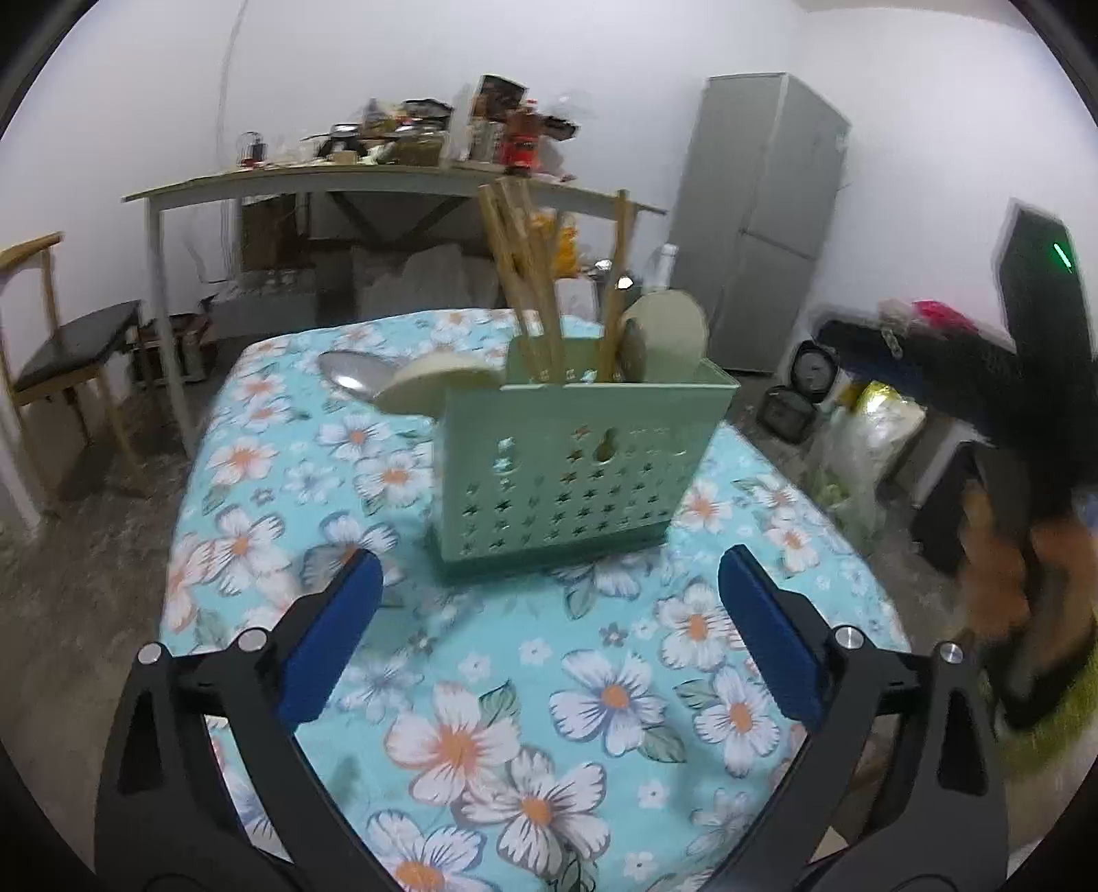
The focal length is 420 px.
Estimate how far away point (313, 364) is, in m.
0.426
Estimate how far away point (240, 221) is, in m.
0.983
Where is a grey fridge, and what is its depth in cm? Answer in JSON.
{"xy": [768, 147], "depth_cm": 140.1}
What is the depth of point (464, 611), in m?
0.236
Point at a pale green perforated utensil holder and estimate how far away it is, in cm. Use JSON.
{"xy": [547, 475], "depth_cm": 23.2}
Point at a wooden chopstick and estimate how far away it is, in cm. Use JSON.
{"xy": [623, 212], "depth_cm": 24.0}
